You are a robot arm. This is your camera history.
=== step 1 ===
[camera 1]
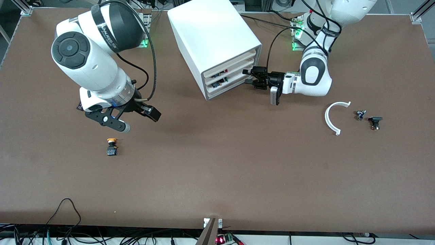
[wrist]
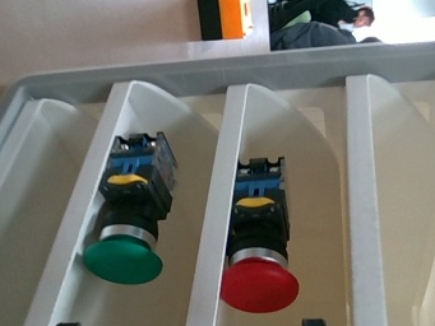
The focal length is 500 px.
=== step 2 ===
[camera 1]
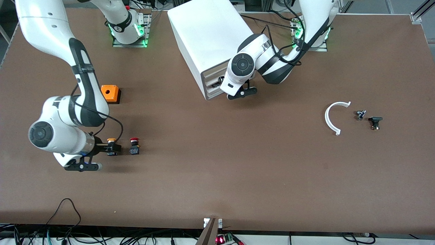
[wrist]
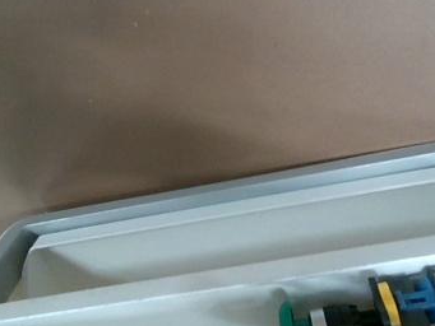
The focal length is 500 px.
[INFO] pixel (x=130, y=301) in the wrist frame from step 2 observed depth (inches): 8.0
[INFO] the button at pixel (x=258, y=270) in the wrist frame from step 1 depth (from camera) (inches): 8.6
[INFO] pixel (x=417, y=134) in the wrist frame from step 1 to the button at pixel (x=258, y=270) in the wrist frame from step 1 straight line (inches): 5.0
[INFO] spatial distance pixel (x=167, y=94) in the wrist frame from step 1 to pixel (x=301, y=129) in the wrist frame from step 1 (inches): 3.2
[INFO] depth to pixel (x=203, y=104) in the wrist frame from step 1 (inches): 11.7
